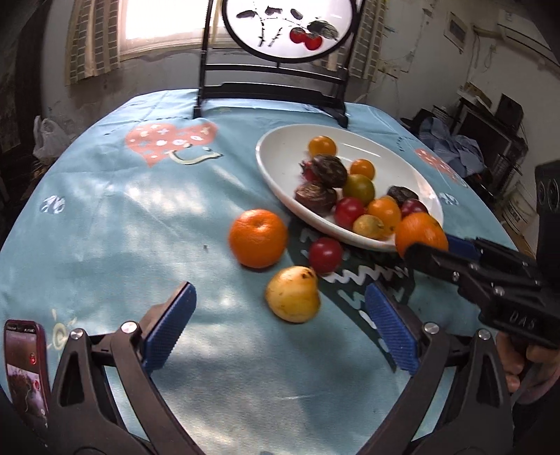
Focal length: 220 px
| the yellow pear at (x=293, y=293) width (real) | 4 centimetres |
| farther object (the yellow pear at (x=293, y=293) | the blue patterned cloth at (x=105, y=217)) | the blue patterned cloth |
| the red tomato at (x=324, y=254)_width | 3 centimetres |
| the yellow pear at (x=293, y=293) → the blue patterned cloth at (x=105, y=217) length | 20 centimetres |
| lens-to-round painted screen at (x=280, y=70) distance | 41 centimetres |
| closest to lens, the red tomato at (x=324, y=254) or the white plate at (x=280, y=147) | the red tomato |
